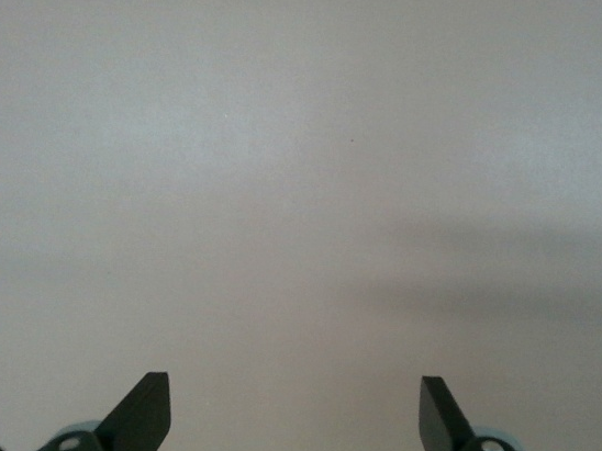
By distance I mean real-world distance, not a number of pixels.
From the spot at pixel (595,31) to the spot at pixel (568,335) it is thirty-nine centimetres.
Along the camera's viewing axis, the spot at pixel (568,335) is fifty-five centimetres out.
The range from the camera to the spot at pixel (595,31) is fifty-one centimetres.
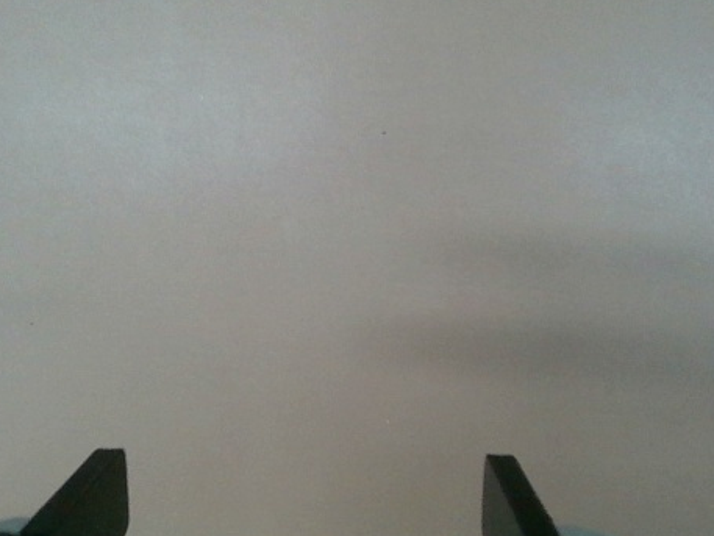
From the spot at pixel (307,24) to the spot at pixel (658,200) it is thirty-five centimetres.
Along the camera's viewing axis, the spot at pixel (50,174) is fifty-four centimetres out.
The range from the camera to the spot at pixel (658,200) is fifty-four centimetres.
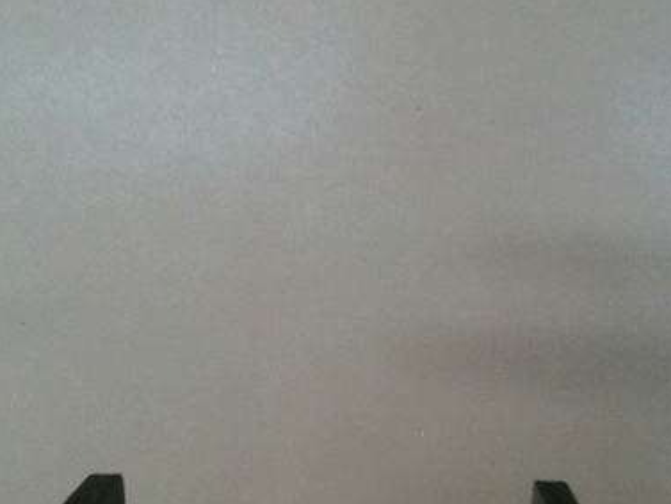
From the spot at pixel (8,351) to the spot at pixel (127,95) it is twenty-four centimetres.
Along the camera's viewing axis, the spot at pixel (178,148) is fifty-six centimetres out.
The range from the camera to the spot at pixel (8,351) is sixty centimetres.
